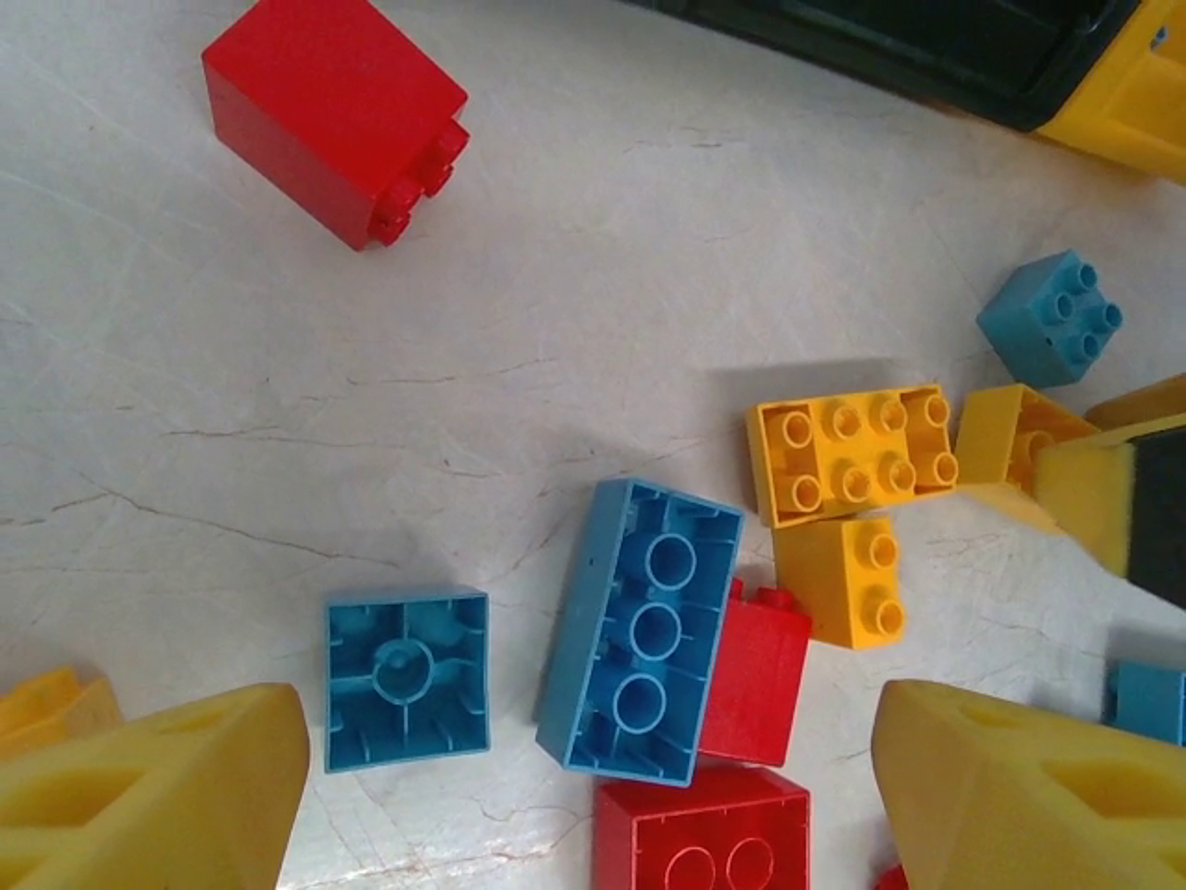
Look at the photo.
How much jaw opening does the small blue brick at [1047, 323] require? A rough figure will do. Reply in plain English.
0.04 m or so.
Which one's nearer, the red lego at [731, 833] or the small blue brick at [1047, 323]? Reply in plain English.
That would be the red lego.
